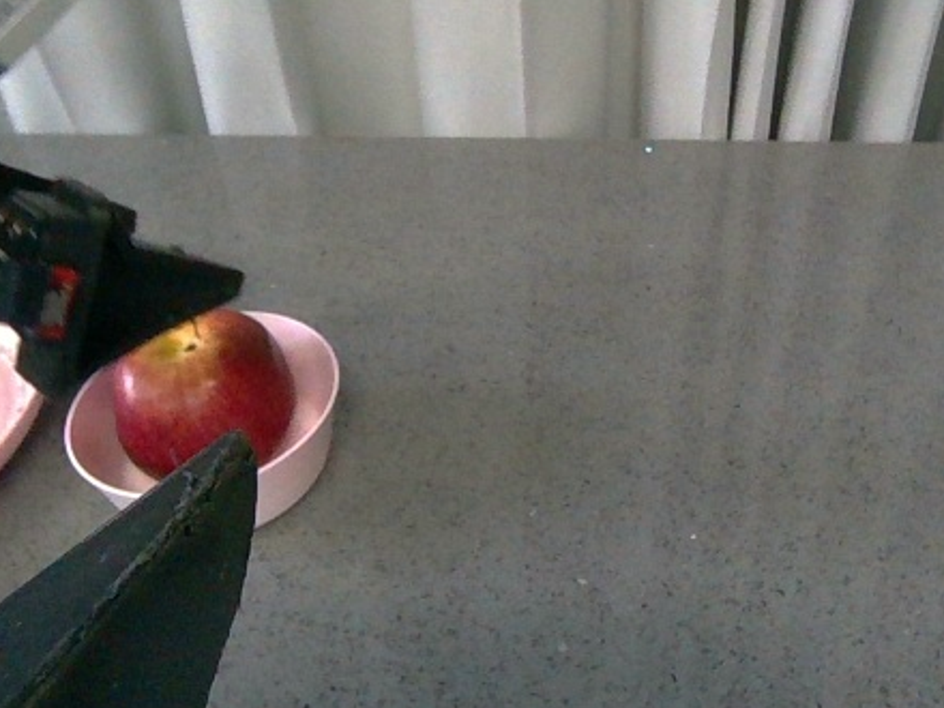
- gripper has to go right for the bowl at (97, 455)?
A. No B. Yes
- A.
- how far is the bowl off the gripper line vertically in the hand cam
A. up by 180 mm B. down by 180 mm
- B.
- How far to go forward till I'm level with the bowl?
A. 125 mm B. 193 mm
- B.
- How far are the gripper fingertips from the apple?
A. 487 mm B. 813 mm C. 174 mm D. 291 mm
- D.
